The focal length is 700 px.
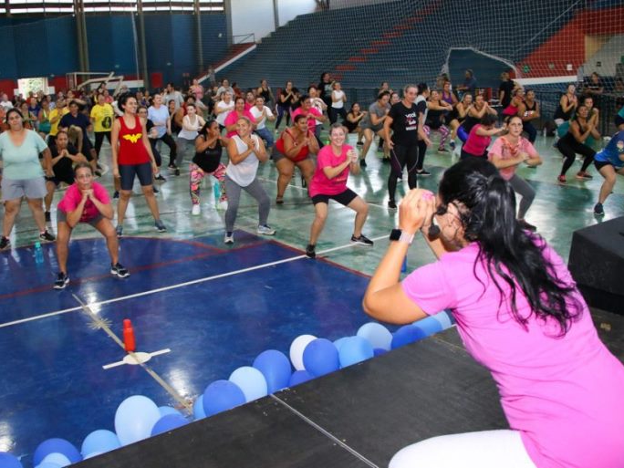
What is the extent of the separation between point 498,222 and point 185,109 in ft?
47.7

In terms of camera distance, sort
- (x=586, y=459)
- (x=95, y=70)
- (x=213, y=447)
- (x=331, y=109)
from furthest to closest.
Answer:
(x=95, y=70), (x=331, y=109), (x=213, y=447), (x=586, y=459)

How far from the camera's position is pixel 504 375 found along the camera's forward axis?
2.11m

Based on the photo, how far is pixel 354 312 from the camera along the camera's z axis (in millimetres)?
6503

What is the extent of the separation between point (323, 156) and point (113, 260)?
264 centimetres

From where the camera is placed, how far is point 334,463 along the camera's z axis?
3.04m

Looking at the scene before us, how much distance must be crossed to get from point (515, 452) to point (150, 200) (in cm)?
789

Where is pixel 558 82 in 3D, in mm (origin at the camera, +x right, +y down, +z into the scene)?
(7537, -4625, 21330)

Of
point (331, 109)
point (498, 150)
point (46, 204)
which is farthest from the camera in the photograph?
point (331, 109)

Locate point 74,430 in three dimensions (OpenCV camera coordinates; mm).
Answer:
(-1567, 1293, 4645)

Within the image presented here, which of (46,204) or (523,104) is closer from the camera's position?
(46,204)

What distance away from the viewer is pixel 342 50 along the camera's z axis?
2927 centimetres

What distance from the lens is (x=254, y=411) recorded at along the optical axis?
11.6 feet

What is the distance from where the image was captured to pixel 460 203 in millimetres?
2236

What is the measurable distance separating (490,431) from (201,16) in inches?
1359

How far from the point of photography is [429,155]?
15.8 metres

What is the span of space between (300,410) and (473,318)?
5.33 feet

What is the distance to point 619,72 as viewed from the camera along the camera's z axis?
20095mm

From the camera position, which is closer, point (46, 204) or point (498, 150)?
point (498, 150)

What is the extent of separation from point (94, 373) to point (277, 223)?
490 cm

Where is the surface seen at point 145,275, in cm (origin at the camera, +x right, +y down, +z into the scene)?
(-186, 47, 788)

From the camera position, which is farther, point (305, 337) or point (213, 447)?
point (305, 337)

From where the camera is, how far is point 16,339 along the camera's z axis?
6216mm
